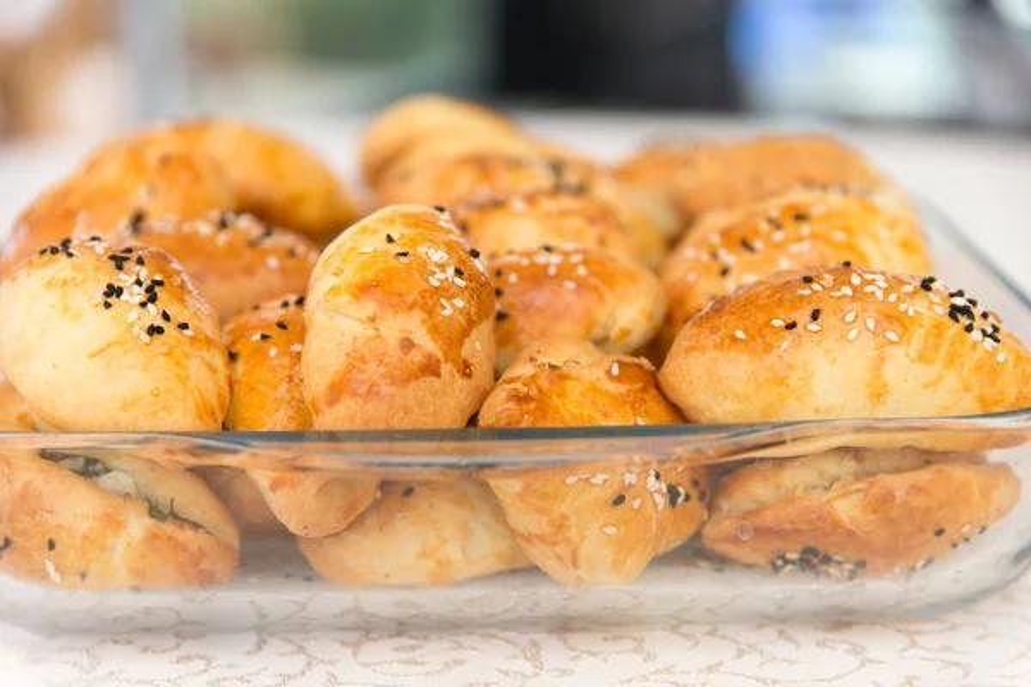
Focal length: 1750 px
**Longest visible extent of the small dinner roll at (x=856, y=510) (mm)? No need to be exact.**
80 millimeters

